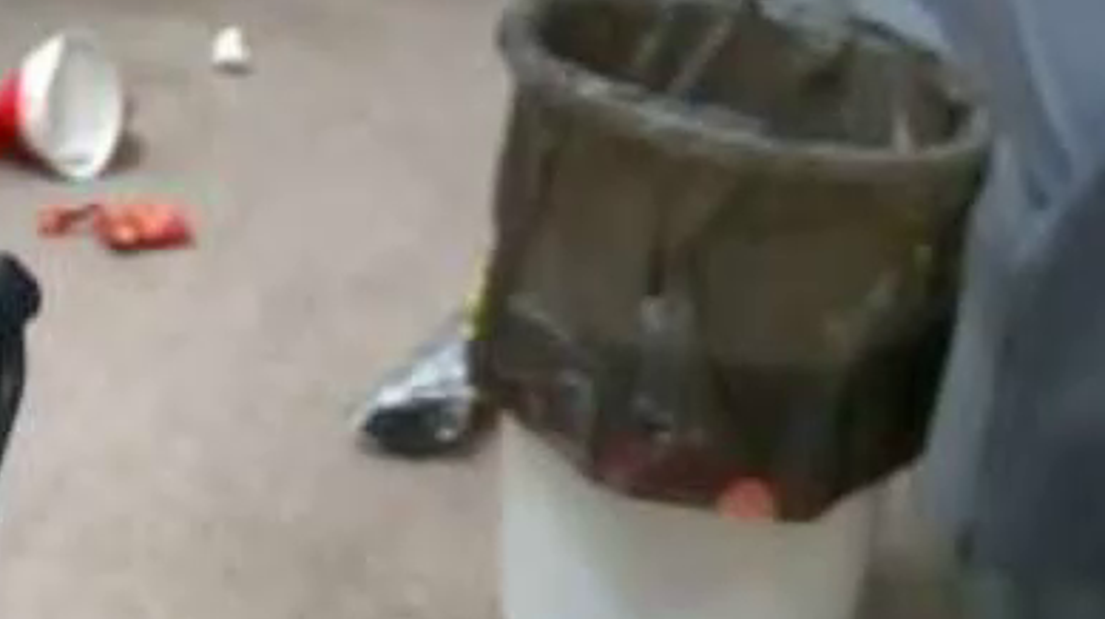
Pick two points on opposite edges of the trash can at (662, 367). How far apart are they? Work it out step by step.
Real span ≈ 21.9 cm
Opposite edges: (476, 351), (937, 391)
Apparent span = √((937 − 476)² + (391 − 351)²) = 463 px
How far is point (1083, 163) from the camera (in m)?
0.629
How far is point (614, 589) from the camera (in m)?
0.669
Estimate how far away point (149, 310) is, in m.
1.015
